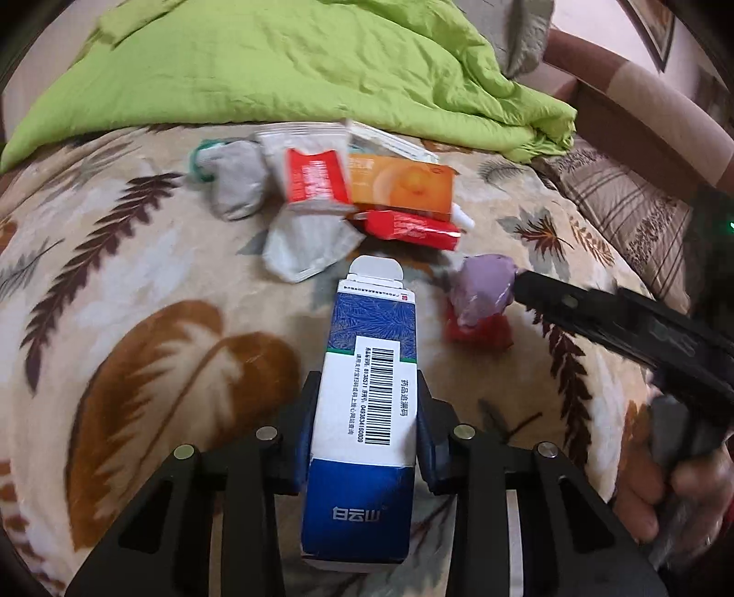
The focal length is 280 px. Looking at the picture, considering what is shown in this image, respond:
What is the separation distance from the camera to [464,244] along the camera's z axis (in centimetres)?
24.9

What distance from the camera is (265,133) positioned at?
169mm

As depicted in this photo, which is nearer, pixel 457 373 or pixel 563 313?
pixel 563 313

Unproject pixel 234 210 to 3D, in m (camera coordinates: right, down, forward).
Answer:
(-0.099, -0.073, 0.188)

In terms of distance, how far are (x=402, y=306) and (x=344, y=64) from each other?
0.477 m

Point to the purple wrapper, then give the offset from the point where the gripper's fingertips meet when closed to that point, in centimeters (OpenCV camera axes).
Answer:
[482, 290], offset (7.3, -4.5, 3.5)

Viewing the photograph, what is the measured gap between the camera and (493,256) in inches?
7.02

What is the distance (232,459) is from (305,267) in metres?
0.130

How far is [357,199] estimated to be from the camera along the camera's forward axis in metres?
0.197

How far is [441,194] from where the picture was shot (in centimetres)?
19.4

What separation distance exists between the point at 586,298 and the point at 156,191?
0.325 metres

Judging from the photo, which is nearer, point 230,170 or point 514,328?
point 230,170

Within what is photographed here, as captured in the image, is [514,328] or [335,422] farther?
[514,328]

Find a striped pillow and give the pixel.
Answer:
(615, 202)

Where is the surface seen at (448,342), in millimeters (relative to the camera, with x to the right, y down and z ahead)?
(52, 23, 171)

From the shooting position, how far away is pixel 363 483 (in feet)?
0.243

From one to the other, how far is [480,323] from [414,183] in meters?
0.114

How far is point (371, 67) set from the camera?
1.237 ft

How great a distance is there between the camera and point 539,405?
0.153 m
